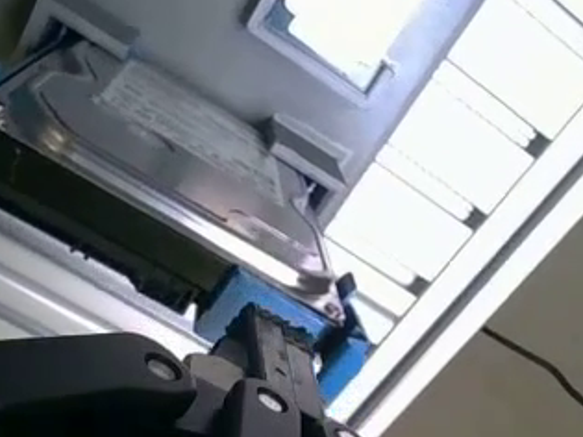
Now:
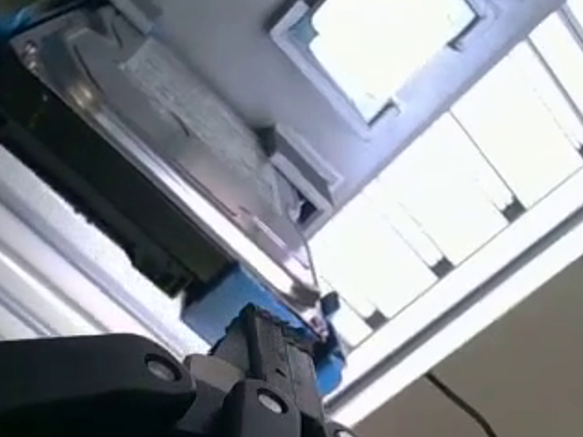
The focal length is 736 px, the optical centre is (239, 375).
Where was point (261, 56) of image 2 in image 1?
[244, 51]
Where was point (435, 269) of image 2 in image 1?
[468, 222]
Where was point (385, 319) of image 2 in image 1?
[427, 283]
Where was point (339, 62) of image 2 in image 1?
[322, 38]
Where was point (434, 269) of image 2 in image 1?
[466, 222]
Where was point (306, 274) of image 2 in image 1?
[314, 262]
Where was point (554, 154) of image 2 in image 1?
[568, 76]
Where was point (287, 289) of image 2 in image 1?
[294, 282]
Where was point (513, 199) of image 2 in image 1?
[535, 132]
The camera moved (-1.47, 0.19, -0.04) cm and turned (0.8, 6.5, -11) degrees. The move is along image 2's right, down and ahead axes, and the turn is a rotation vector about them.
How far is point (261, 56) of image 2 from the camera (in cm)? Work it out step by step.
In image 1: (244, 51)
Lens distortion: small
With the camera's turn undone = (244, 51) rotated by (-0.8, -6.5, 11) degrees = (222, 62)
Parallax in x = 222 - 261 = -39 px
Pixels from centre = 222 - 239 = -17 px
Depth = (focal length * move right - pixels from centre * move ahead) / parallax = (736 * (-1.47) - (-17) * (-0.04)) / (-39) = (-1081.92 - 0.68) / (-39) = -1082.6 / (-39) = 27.8 cm
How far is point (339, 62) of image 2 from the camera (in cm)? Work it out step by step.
In image 1: (322, 38)
Lens distortion: small
With the camera's turn undone = (322, 38) rotated by (-0.8, -6.5, 11) degrees = (299, 68)
Parallax in x = 299 - 339 = -40 px
Pixels from centre = 299 - 239 = 60 px
Depth = (focal length * move right - pixels from centre * move ahead) / parallax = (736 * (-1.47) - 60 * (-0.04)) / (-40) = (-1081.92 - (-2.4)) / (-40) = -1079.52 / (-40) = 27.0 cm
